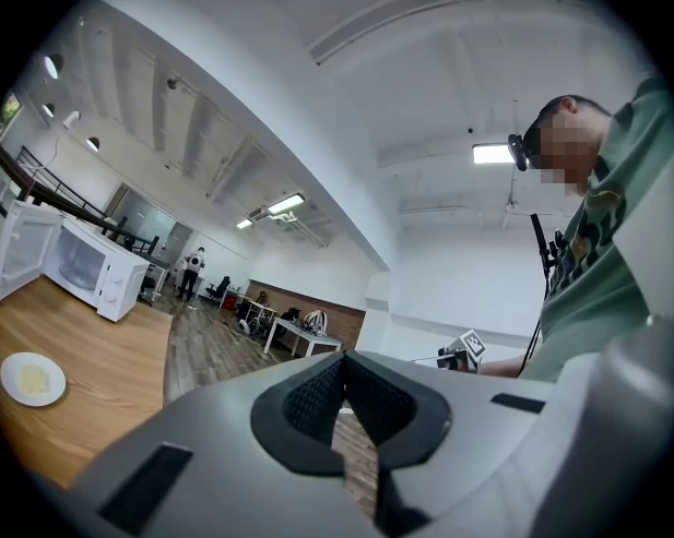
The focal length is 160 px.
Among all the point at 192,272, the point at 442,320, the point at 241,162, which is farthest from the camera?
the point at 192,272

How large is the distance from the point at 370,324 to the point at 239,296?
460.2cm

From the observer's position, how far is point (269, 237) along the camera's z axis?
572.7 cm

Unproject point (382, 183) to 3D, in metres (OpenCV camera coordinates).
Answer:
(0.668, -1.253, 2.205)

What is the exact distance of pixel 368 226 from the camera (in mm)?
1960

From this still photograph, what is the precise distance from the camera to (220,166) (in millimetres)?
3096

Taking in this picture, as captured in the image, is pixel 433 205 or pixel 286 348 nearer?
pixel 433 205

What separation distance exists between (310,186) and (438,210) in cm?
195.4

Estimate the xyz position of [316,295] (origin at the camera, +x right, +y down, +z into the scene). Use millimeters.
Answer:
(-463, 586, 3622)

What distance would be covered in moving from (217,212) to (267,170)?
330.3 centimetres

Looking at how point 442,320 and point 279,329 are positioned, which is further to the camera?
point 279,329

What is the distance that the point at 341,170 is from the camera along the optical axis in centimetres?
154.7

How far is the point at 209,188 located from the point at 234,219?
147.6 cm

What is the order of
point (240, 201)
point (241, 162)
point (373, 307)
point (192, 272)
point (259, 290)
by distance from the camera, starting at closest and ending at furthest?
point (373, 307) → point (241, 162) → point (192, 272) → point (240, 201) → point (259, 290)

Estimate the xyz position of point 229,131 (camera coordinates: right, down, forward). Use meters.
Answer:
(-2.115, -2.704, 2.343)

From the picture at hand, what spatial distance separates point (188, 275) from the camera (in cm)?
379.7

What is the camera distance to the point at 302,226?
11.669 ft

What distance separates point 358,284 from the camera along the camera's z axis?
310.8 cm

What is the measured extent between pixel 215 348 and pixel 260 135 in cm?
281.9

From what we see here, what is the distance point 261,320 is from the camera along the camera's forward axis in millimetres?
3874

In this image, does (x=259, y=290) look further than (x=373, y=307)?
Yes

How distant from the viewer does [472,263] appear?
197.1 centimetres

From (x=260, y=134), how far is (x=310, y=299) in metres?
3.250
